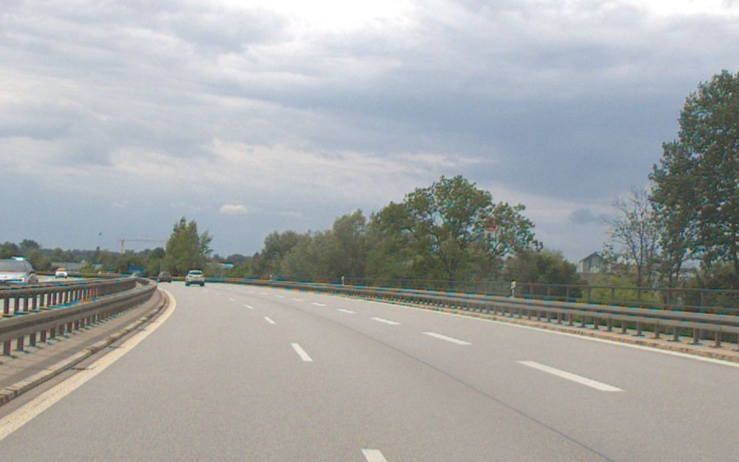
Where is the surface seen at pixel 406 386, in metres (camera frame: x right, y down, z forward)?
(0.51, 2.01, 18.59)

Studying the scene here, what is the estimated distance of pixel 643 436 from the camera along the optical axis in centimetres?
1315

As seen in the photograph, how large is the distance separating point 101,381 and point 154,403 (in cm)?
331

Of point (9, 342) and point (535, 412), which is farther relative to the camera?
point (9, 342)

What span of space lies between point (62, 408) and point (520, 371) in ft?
28.3

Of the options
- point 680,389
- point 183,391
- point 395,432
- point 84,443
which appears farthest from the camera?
point 680,389

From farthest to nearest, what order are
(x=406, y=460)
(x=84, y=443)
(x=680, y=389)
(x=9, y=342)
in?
1. (x=9, y=342)
2. (x=680, y=389)
3. (x=84, y=443)
4. (x=406, y=460)

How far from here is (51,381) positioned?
18.6 metres

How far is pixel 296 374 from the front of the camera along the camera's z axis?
20.1m

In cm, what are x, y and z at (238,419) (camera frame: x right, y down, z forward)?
(-137, 187, 1430)

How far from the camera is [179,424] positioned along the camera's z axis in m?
13.7

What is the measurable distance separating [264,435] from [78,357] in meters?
10.5

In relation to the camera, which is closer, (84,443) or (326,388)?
(84,443)

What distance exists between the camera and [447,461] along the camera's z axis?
11.2 metres

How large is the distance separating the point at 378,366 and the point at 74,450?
1118cm

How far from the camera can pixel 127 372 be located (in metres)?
20.8

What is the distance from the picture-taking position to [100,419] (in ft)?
45.9

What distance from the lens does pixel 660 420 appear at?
47.5ft

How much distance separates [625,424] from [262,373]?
8.01 meters

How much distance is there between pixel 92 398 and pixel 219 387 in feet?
7.72

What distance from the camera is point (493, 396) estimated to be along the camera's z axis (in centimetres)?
1741

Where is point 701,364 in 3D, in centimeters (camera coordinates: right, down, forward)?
(560, 216, 2328)
